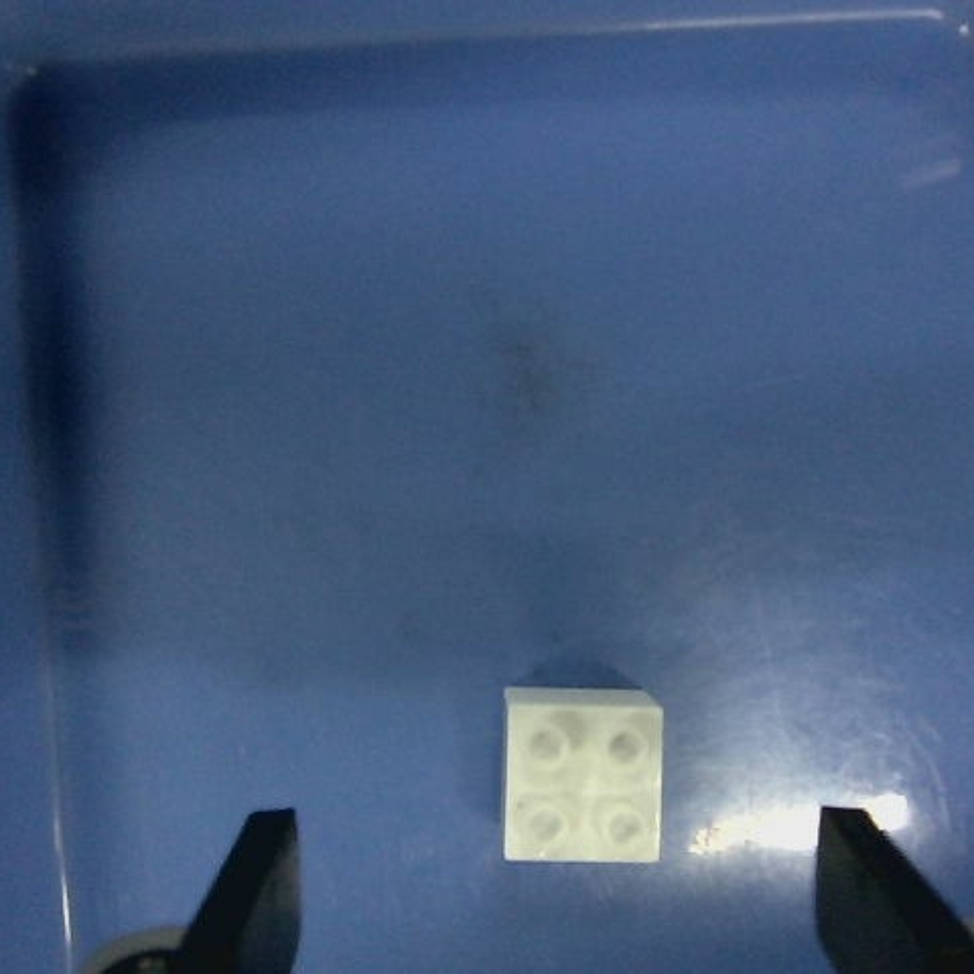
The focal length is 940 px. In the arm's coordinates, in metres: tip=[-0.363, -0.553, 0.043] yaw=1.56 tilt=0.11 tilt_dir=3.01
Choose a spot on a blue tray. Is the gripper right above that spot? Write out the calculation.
Blue tray: at (337, 370)
Where the gripper would land: (549, 774)
Gap right in the image ≈ -0.045 m
Gap up in the image ≈ 0.085 m
Image right, in the arm's axes = (cos(yaw), sin(yaw)) = (cos(1.56), sin(1.56)) = (0.011, 1.000)
Image up, in the arm's axes = (-sin(yaw), cos(yaw)) = (-1.000, 0.011)
Move = gap right × image right + gap up × image up = -0.045 × (0.011, 1.000) + 0.085 × (-1.000, 0.011) = (-0.085, -0.044) m
New position = tip + move = (-0.363, -0.553) + (-0.085, -0.044) = (-0.448, -0.597) m
Length of the move = √((-0.085)² + (-0.044)²) = 0.096 m
Lined up (within 0.02 m)? 0.096 ≥ 0.02, so no
